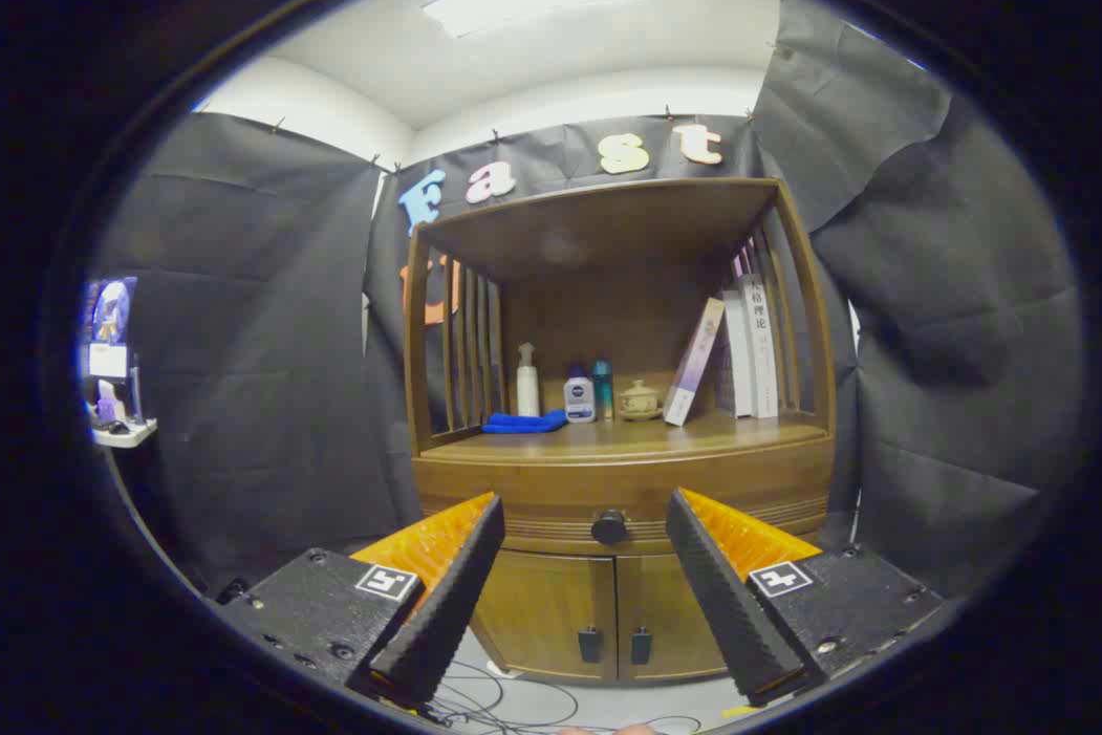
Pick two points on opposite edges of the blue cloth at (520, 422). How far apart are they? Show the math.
True span ≈ 15.2 cm
Edge pixels: (484, 424), (566, 420)
Span in pixels = sqrt((566 - 484)^2 + (424 - 420)^2) = 82 px
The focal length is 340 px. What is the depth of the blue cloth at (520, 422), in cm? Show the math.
Depth = focal length * true span / span in pixels = 340 * 15.2 / 82 = 63.0 cm
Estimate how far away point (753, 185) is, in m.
0.36
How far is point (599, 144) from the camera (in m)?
1.09
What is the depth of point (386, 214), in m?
1.14
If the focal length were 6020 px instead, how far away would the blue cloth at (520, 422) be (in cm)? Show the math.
Depth = focal length * true span / span in pixels = 6020 * 15.2 / 82 = 1115.9 cm
